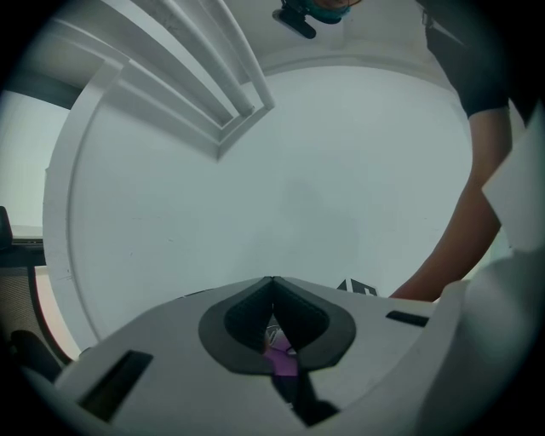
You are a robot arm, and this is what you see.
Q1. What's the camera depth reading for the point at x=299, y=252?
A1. 80.4 cm

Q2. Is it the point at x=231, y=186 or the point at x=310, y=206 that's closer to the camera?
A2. the point at x=310, y=206

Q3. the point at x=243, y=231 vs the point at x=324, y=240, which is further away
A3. the point at x=243, y=231

